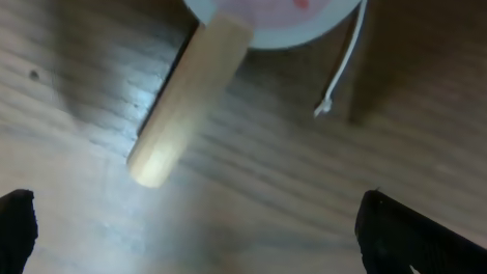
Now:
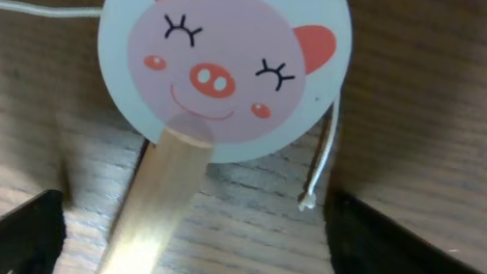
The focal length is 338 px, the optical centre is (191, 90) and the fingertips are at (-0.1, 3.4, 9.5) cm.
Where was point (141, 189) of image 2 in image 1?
[186, 68]
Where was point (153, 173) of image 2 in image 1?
[199, 53]
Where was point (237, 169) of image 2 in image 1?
[265, 71]
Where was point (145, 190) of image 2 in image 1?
[190, 69]
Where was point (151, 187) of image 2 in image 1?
[196, 65]
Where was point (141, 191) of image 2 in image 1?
[186, 70]
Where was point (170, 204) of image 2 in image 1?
[209, 84]
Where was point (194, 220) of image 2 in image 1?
[218, 120]
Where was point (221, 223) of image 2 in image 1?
[241, 126]
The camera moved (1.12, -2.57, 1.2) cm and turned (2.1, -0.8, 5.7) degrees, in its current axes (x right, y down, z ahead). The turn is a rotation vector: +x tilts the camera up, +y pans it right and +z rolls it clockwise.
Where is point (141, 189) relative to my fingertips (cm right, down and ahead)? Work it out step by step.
In image 1: (186, 68)
Lens distortion: small
Without the rotation = (186, 68) rotated by (-2.1, 0.8, -5.7) degrees = (189, 81)
Shift in y = 81 - 189 = -108 px
Pixels from centre = 81 - 90 = -9 px
Depth = (focal length * move down - pixels from centre * move ahead) / shift = (338 * (-2.57) - (-9) * 1.2) / (-108) = (-868.66 - (-10.8)) / (-108) = -857.86 / (-108) = 7.9 cm
Right of the camera = (x - centre x) * depth / focal length = (141 - 191) * 7.9 / 338 = -1.2 cm
Down from the camera = (y - centre y) * depth / focal length = (189 - 90) * 7.9 / 338 = 2.3 cm
From the fingertips = (right, down, depth) - fingertips = (-1.2, 2.3, 7.9) - (-0.1, 3.4, 9.5) = (-1.1, -1.1, -1.6) cm
Between the fingers? maybe
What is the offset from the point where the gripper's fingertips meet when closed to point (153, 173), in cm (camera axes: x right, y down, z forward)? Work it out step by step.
In image 1: (199, 53)
Lens distortion: small
Without the rotation = (199, 53) rotated by (-2.1, 0.8, -5.7) degrees = (201, 65)
Shift in y = 65 - 173 = -108 px
Pixels from centre = 65 - 90 = -25 px
Depth = (focal length * move down - pixels from centre * move ahead) / shift = (338 * (-2.57) - (-25) * 1.2) / (-108) = (-868.66 - (-30)) / (-108) = -838.66 / (-108) = 7.8 cm
Right of the camera = (x - centre x) * depth / focal length = (153 - 191) * 7.8 / 338 = -0.9 cm
Down from the camera = (y - centre y) * depth / focal length = (173 - 90) * 7.8 / 338 = 1.9 cm
From the fingertips = (right, down, depth) - fingertips = (-0.9, 1.9, 7.8) - (-0.1, 3.4, 9.5) = (-0.8, -1.5, -1.7) cm
Between the fingers? no
